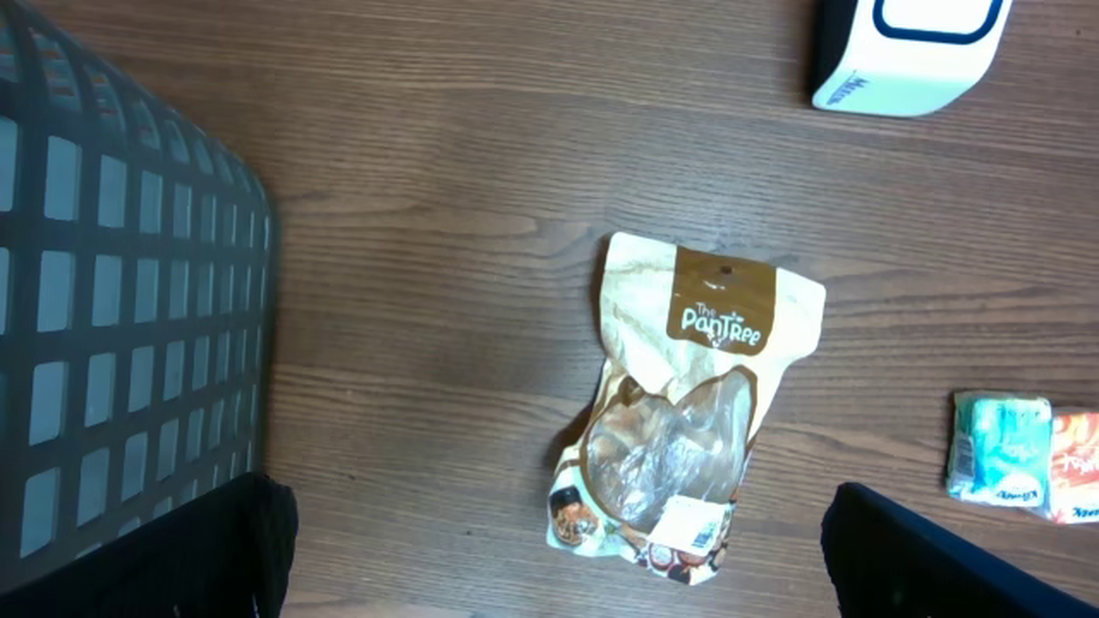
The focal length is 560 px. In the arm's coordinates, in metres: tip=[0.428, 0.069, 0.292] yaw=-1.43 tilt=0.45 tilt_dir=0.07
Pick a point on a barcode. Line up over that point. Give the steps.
Barcode: at (704, 538)
Where the gripper would land: (537, 354)
Gap right in the image ~ 0.112 m
Gap up in the image ~ -0.120 m
Image right, in the arm's axes = (cos(yaw), sin(yaw)) = (cos(-1.43), sin(-1.43)) = (0.140, -0.990)
Image up, in the arm's axes = (-sin(yaw), cos(yaw)) = (0.990, 0.140)
Move = gap right * image right + gap up * image up = 0.112 * (0.140, -0.990) + (-0.120) * (0.990, 0.140) = (-0.103, -0.128) m
New position = tip + move = (0.428, 0.069) + (-0.103, -0.128) = (0.325, -0.059) m
Distance to move = sqrt((-0.103)**2 + (-0.128)**2) = 0.164 m
Lined up already (within 0.02 m)? 0.164 >= 0.02, so no
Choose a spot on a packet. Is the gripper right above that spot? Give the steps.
Packet: at (711, 318)
Where the gripper would land: (537, 354)
Gap right in the image ~ 0.109 m
Gap up in the image ~ 0.028 m
Image right, in the arm's axes = (cos(yaw), sin(yaw)) = (cos(-1.43), sin(-1.43)) = (0.140, -0.990)
Image up, in the arm's axes = (-sin(yaw), cos(yaw)) = (0.990, 0.140)
Move = gap right * image right + gap up * image up = 0.109 * (0.140, -0.990) + 0.028 * (0.990, 0.140) = (0.043, -0.104) m
New position = tip + move = (0.428, 0.069) + (0.043, -0.104) = (0.471, -0.035) m
Distance to move = sqrt(0.043**2 + (-0.104)**2) = 0.113 m
Lined up (within 0.02 m)? 0.113 >= 0.02, so no
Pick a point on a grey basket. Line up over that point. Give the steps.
Grey basket: at (139, 232)
Where the gripper would land: (537, 354)
Gap right in the image ~ -0.163 m
Gap up in the image ~ 0.063 m
Image right, in the arm's axes = (cos(yaw), sin(yaw)) = (cos(-1.43), sin(-1.43)) = (0.140, -0.990)
Image up, in the arm's axes = (-sin(yaw), cos(yaw)) = (0.990, 0.140)
Move = gap right * image right + gap up * image up = -0.163 * (0.140, -0.990) + 0.063 * (0.990, 0.140) = (0.040, 0.170) m
New position = tip + move = (0.428, 0.069) + (0.040, 0.170) = (0.468, 0.239) m
Distance to move = sqrt(0.040**2 + 0.170**2) = 0.175 m
Lined up already (within 0.02 m)? 0.175 >= 0.02, so no
